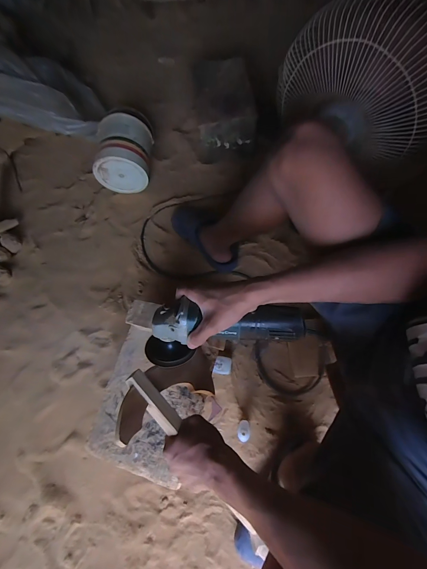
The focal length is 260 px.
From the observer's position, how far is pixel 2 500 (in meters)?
0.613

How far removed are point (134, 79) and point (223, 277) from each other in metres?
1.022

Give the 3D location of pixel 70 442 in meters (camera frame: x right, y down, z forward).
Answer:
(-0.359, 0.397, 0.663)

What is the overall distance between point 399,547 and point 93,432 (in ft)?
1.662

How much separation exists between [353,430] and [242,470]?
0.179m

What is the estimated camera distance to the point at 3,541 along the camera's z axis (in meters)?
0.589

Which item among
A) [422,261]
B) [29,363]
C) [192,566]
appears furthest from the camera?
[29,363]

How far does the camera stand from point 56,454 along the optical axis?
0.652 m

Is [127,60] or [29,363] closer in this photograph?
[29,363]

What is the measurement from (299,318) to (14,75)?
118.9 centimetres

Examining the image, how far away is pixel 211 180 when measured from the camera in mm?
960

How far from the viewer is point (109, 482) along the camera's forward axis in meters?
0.624

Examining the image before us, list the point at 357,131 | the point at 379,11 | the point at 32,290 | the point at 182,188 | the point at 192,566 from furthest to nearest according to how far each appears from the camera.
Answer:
the point at 182,188 > the point at 32,290 > the point at 192,566 > the point at 357,131 > the point at 379,11

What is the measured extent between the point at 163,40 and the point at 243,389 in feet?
5.477

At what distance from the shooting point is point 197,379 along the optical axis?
0.509 metres

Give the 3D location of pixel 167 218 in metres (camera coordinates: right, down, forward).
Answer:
(-0.157, -0.229, 0.907)

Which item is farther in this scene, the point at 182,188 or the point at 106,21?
the point at 106,21

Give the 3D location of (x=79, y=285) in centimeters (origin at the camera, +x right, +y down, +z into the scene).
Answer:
(-42.2, 0.3, 83.3)

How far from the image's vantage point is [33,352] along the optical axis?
75.6 cm

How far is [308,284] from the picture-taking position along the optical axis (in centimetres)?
36.8

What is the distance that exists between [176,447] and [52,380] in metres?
0.507

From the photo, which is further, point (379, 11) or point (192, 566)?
point (192, 566)

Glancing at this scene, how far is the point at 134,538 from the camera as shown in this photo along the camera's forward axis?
0.575 meters
